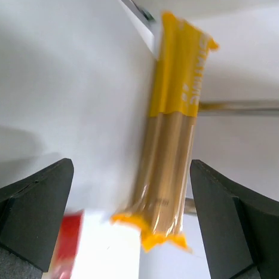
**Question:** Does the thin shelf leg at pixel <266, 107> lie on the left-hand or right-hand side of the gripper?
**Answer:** Right

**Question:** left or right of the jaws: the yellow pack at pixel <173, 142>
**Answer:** Right

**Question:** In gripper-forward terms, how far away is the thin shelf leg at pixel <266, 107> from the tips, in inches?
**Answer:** 7.0 inches

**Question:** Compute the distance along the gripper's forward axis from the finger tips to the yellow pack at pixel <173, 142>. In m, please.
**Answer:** 0.115 metres

